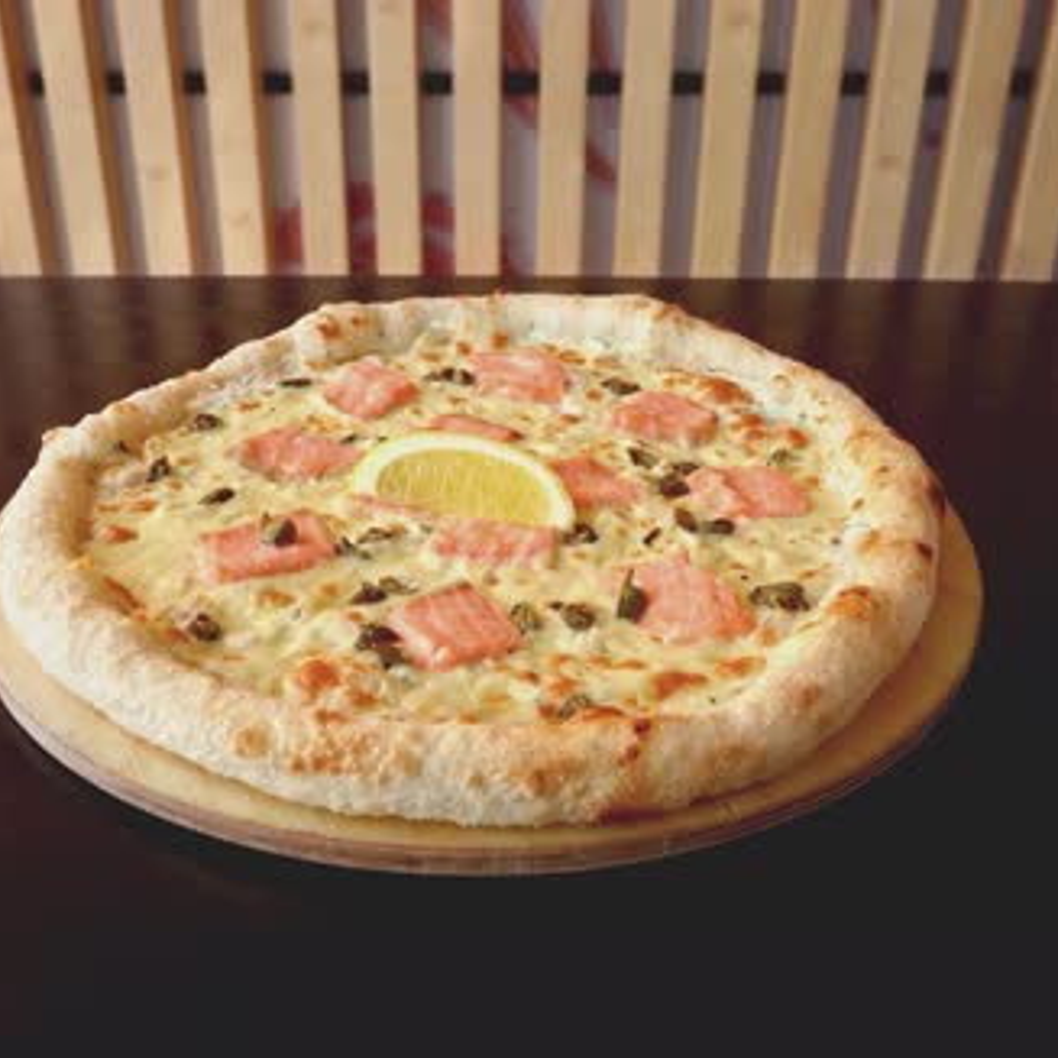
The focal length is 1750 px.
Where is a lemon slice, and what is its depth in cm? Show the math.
Location: (464, 480)
Edge pixels: (360, 461), (571, 499)
Span in the image = √((571 - 360)² + (499 - 461)²) = 214 px
Physical span ≈ 7.8 cm
Distance from the camera = focal length × physical span / span in the image = 1750 × 7.8 / 214 = 63.8 cm
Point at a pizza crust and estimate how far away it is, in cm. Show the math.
Location: (480, 749)
Edge pixels: (8, 613), (933, 587)
Span in the image = √((933 - 8)² + (613 - 587)²) = 925 px
Physical span ≈ 27.4 cm
Distance from the camera = focal length × physical span / span in the image = 1750 × 27.4 / 925 = 51.8 cm
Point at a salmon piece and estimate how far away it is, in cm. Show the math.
Location: (454, 629)
Edge pixels: (393, 626), (522, 635)
Span in the image = √((522 - 393)² + (635 - 626)²) = 129 px
Physical span ≈ 4.1 cm
Distance from the camera = focal length × physical span / span in the image = 1750 × 4.1 / 129 = 55.6 cm
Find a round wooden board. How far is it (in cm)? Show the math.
Location: (457, 842)
Edge pixels: (30, 736), (943, 706)
Span in the image = √((943 - 30)² + (736 - 706)²) = 913 px
Physical span ≈ 26.2 cm
Distance from the camera = focal length × physical span / span in the image = 1750 × 26.2 / 913 = 50.2 cm
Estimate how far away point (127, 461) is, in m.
0.660
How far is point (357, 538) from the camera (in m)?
0.610
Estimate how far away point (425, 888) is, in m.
0.485
